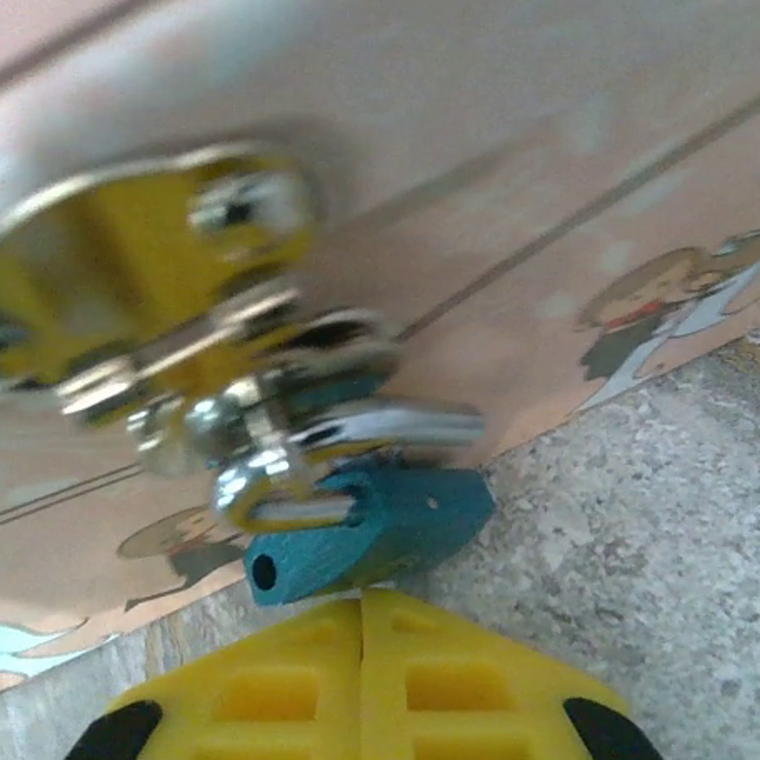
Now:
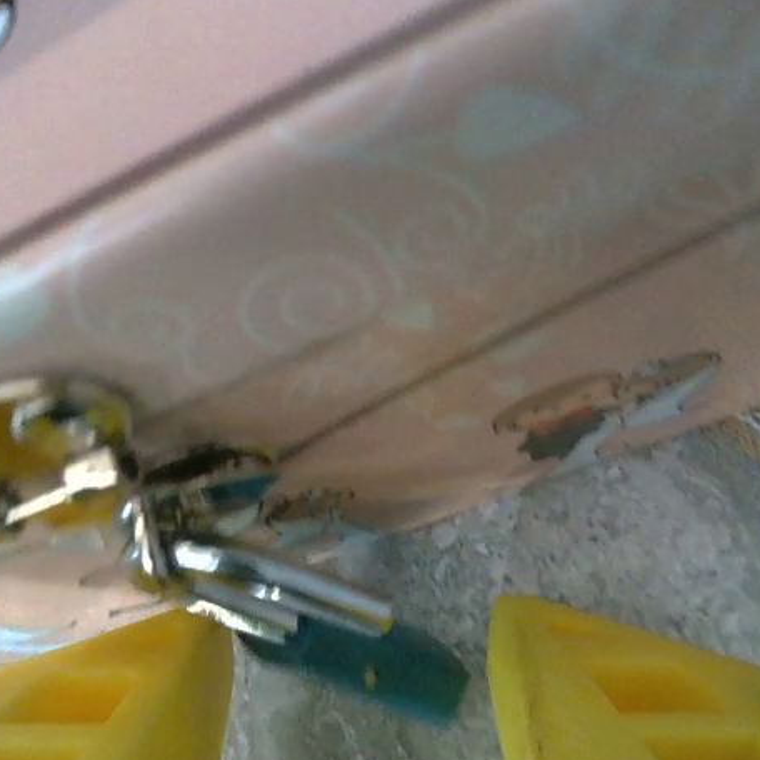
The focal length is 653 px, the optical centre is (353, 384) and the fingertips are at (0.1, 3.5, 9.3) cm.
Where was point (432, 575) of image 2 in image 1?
[477, 539]
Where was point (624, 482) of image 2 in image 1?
[655, 416]
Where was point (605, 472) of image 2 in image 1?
[636, 410]
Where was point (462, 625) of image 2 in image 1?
[519, 587]
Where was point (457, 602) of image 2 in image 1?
[509, 563]
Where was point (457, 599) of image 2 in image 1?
[508, 560]
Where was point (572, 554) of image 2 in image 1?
[618, 494]
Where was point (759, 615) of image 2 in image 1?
out of view
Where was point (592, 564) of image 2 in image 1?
[640, 500]
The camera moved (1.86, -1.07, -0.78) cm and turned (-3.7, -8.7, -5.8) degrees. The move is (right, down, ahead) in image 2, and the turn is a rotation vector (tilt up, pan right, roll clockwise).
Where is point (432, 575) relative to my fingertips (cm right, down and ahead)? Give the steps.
Match in image 1: (477, 539)
Lens distortion: small
Corrected for the turn = (477, 539) rotated by (3.7, 8.7, 5.8) degrees = (566, 517)
Shift in x = 566 - 432 = 134 px
Pixels from centre = 566 - 353 = 213 px
Depth = (focal length * move right - pixels from centre * move ahead) / shift = (653 * 1.86 - 213 * (-0.78)) / 134 = (1214.58 - (-166.14)) / 134 = 1380.72 / 134 = 10.3 cm
Right of the camera = (x - centre x) * depth / focal length = (432 - 353) * 10.3 / 653 = 1.2 cm
Down from the camera = (y - centre y) * depth / focal length = (575 - 384) * 10.3 / 653 = 3.0 cm
Offset = (right, down, depth) - fingertips = (1.2, 3.0, 10.3) - (0.1, 3.5, 9.3) = (1.1, -0.5, 1.0) cm
Between the fingers? maybe
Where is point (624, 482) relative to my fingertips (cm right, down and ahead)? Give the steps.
Match in image 1: (655, 416)
Lens distortion: small
Corrected for the turn = (655, 416) rotated by (3.7, 8.7, 5.8) degrees = (781, 413)
Shift in x = 781 - 624 = 157 px
Pixels from centre = 781 - 353 = 428 px
Depth = (focal length * move right - pixels from centre * move ahead) / shift = (653 * 1.86 - 428 * (-0.78)) / 157 = (1214.58 - (-333.84)) / 157 = 1548.42 / 157 = 9.9 cm
Right of the camera = (x - centre x) * depth / focal length = (624 - 353) * 9.9 / 653 = 4.1 cm
Down from the camera = (y - centre y) * depth / focal length = (482 - 384) * 9.9 / 653 = 1.5 cm
Offset = (right, down, depth) - fingertips = (4.1, 1.5, 9.9) - (0.1, 3.5, 9.3) = (4.0, -2.0, 0.6) cm
Between the fingers? maybe
